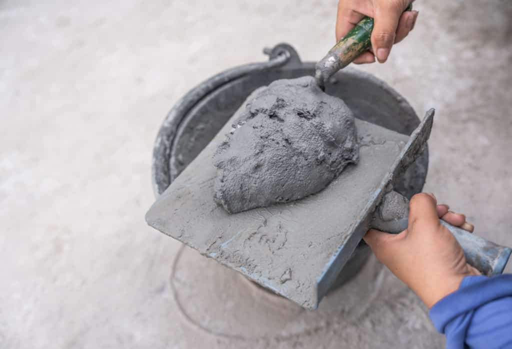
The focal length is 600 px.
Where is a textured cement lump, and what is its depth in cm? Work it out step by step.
Pixel: (284, 146)
Edges: (214, 197), (344, 103)
Size in pixels = sqrt((344 - 214)**2 + (197 - 103)**2) = 160 px
True size ~ 14.3 cm
Distance = focal length * true size / size in pixels = 600 * 14.3 / 160 = 53.6 cm
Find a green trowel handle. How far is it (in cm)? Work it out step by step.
Pixel: (347, 49)
Edges: (316, 78), (411, 4)
Size in pixels = sqrt((411 - 316)**2 + (78 - 4)**2) = 120 px
True size ~ 11.0 cm
Distance = focal length * true size / size in pixels = 600 * 11.0 / 120 = 55.0 cm
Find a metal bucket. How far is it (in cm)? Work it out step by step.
Pixel: (254, 76)
Edges: (166, 117), (418, 123)
Size in pixels = sqrt((418 - 166)**2 + (123 - 117)**2) = 252 px
True size ~ 27.5 cm
Distance = focal length * true size / size in pixels = 600 * 27.5 / 252 = 65.5 cm
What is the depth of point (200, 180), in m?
0.557
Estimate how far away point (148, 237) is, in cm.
79.7
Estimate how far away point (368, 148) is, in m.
0.558
